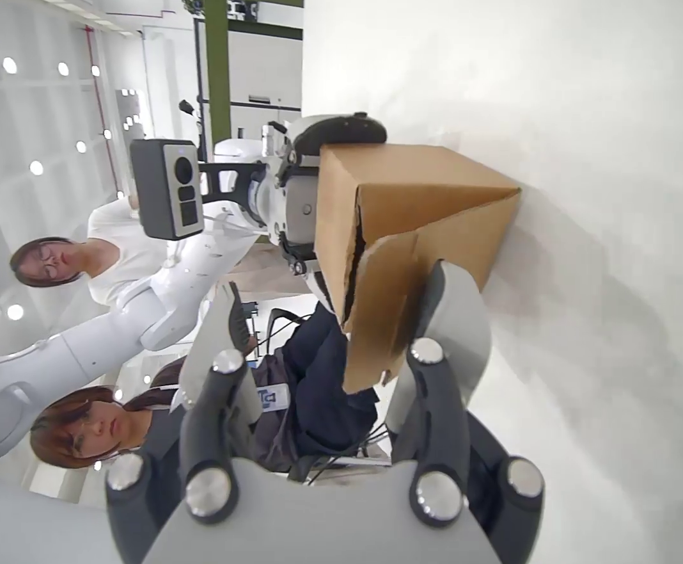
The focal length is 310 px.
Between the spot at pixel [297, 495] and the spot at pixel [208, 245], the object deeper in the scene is the spot at pixel [208, 245].
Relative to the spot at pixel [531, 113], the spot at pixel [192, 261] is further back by 25.3 cm.
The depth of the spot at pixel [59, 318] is 506.5 cm.
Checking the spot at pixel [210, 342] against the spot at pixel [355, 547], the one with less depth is the spot at pixel [355, 547].
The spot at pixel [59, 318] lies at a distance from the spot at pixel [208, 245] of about 680.0 cm.
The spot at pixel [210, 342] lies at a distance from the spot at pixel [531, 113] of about 17.2 cm.
